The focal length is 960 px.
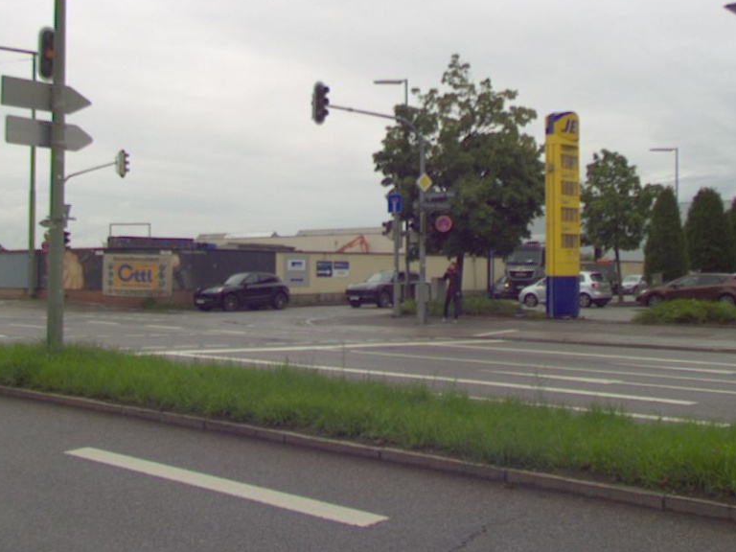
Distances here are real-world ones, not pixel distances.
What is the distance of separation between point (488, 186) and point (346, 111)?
654 centimetres

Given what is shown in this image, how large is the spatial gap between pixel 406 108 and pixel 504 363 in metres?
16.5

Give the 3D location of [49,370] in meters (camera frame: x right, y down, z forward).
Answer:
(-3.44, 0.99, 10.15)

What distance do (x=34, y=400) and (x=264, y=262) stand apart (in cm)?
3613

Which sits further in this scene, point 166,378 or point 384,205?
point 384,205

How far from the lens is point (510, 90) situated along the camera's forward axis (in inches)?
1271

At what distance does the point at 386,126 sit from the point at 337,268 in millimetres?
18086

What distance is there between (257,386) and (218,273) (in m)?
35.2

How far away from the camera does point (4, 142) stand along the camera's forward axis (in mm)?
10966

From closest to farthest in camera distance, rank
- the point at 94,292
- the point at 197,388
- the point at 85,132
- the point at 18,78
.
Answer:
the point at 197,388
the point at 18,78
the point at 85,132
the point at 94,292

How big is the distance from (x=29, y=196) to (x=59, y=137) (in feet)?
115

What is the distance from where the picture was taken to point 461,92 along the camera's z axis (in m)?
32.0

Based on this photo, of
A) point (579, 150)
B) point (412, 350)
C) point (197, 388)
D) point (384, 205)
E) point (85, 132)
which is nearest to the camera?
point (197, 388)

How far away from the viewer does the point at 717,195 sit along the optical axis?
52943 mm

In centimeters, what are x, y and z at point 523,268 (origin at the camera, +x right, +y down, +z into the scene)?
(867, -42, 5441)

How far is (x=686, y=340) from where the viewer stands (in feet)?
69.6

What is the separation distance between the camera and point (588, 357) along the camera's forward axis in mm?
16895

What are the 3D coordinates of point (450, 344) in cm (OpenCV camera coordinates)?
(172, 140, 2039)

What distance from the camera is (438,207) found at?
2764 centimetres

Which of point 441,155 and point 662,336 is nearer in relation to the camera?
point 662,336

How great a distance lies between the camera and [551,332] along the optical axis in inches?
950

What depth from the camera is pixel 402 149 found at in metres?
30.8

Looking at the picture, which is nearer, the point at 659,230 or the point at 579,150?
the point at 579,150
